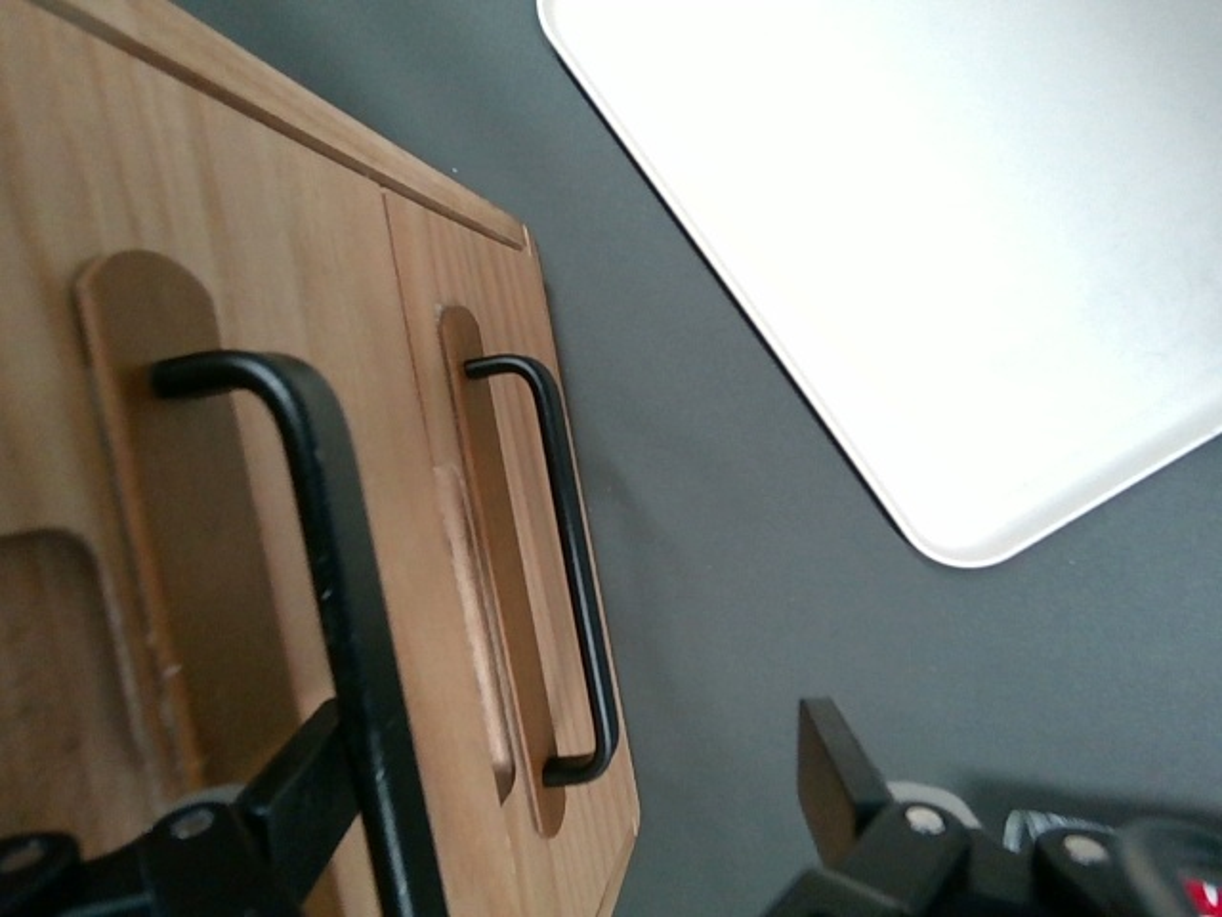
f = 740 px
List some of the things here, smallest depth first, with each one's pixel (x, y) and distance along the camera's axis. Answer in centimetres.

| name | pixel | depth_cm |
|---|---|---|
| wooden cabinet | [165, 191] | 14.7 |
| white tray | [982, 239] | 35.4 |

